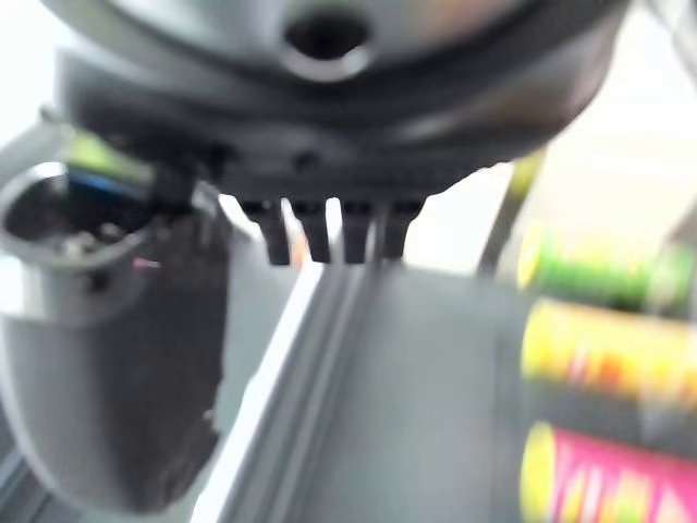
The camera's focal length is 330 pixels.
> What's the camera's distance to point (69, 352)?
Approx. 6.7 cm
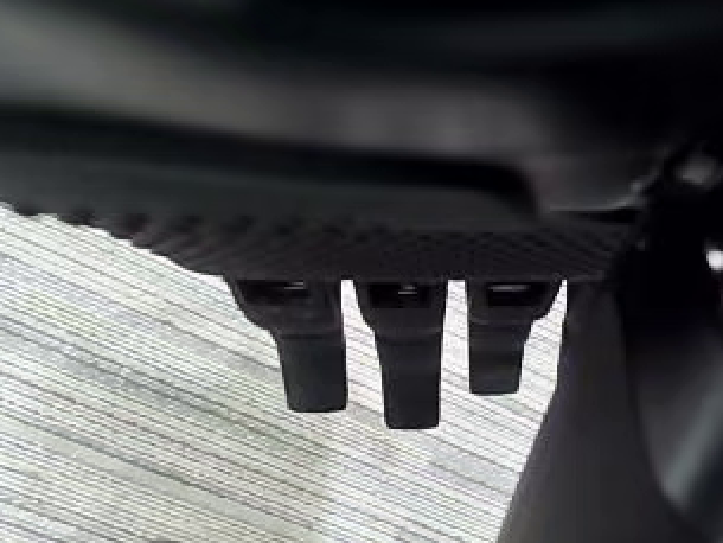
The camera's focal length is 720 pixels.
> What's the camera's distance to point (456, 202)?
Approx. 6.5 cm
